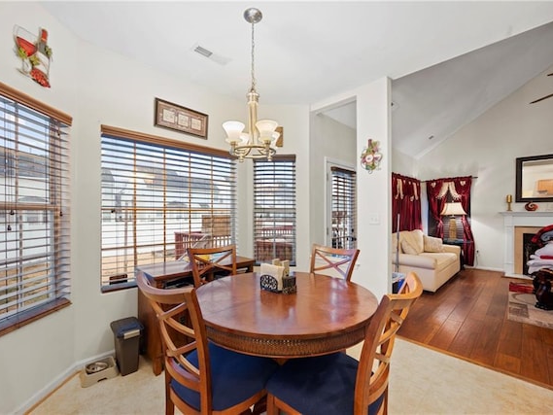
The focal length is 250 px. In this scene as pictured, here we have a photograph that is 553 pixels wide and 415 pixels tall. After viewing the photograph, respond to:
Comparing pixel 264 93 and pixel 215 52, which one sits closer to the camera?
pixel 215 52

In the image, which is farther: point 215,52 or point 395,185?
point 395,185

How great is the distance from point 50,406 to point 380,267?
116 inches

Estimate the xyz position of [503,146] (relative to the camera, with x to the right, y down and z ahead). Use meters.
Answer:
(4.68, -1.27, 5.42)

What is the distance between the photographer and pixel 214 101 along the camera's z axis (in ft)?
9.87

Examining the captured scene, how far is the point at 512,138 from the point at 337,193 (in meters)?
4.21

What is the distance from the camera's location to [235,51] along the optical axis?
2269mm

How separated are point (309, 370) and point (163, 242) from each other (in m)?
1.92

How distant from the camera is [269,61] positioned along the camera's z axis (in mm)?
2469

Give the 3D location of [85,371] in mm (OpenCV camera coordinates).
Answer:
(-1474, 1260, 1905)

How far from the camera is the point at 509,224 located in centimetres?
526

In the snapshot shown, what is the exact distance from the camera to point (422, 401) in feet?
5.77

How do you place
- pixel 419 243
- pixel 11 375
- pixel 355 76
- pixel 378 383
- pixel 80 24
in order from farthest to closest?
1. pixel 419 243
2. pixel 355 76
3. pixel 80 24
4. pixel 11 375
5. pixel 378 383

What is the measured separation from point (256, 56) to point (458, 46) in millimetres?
1805

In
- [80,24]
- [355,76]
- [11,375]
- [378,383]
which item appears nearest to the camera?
[378,383]

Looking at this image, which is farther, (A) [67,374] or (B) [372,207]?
(B) [372,207]

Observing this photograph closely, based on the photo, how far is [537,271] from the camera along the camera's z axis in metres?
3.40

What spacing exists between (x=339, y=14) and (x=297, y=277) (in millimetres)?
2001

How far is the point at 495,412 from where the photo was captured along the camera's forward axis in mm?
1675

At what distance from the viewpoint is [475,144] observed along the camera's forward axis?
5.78m

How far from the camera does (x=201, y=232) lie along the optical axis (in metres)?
2.95

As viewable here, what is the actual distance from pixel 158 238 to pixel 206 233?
22.5 inches

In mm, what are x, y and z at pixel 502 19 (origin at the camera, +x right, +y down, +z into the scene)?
(1746, -1452, 2030)
